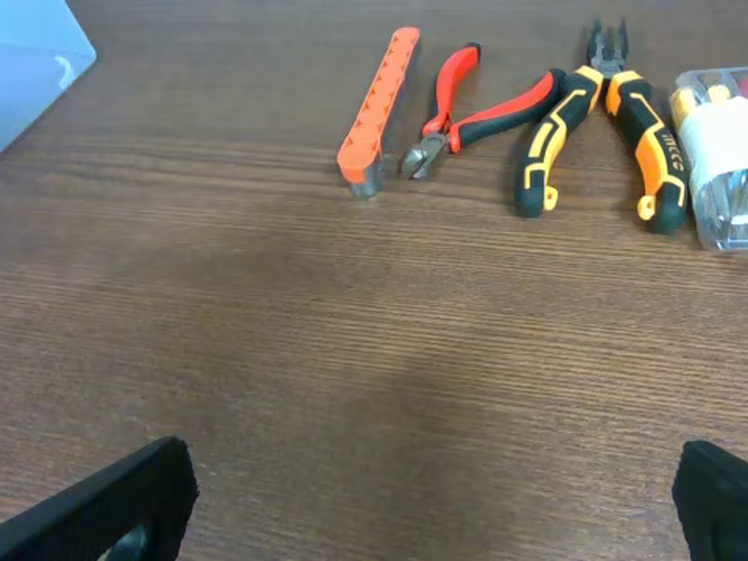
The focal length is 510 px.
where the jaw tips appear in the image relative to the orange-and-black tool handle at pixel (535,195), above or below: below
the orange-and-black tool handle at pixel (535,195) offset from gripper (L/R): 48 millimetres right
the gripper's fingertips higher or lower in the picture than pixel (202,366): lower
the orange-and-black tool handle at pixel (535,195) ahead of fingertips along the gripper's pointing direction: 156 millimetres
